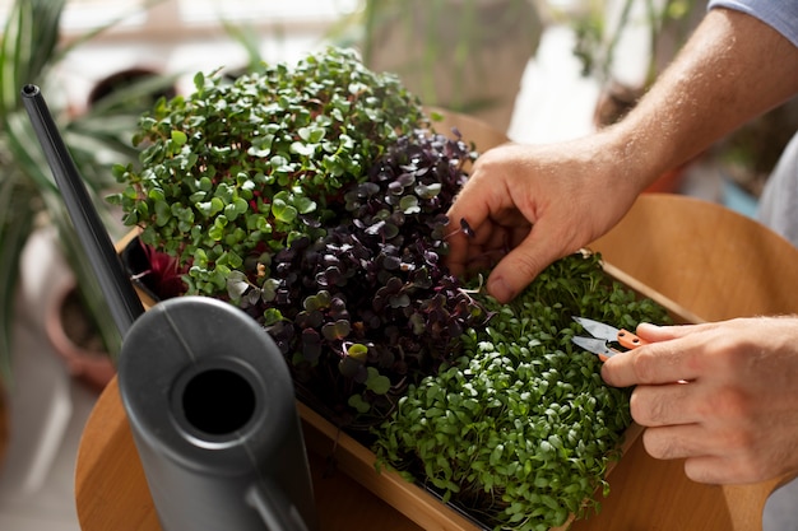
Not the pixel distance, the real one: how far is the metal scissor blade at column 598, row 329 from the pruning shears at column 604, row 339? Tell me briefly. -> Looks like 0.9 cm.
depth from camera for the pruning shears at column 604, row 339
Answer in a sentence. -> It's about 95.8 cm away.
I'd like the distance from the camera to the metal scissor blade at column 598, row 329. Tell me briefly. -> Roughly 95.9 cm.
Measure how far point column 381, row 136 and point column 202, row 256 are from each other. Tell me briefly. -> About 19.3 cm apart.
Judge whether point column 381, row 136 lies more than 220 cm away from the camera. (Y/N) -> N
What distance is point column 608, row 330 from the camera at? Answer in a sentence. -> The camera is 95.6 cm from point column 608, row 330.
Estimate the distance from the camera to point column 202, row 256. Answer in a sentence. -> The camera is 94.3 cm from point column 202, row 256.
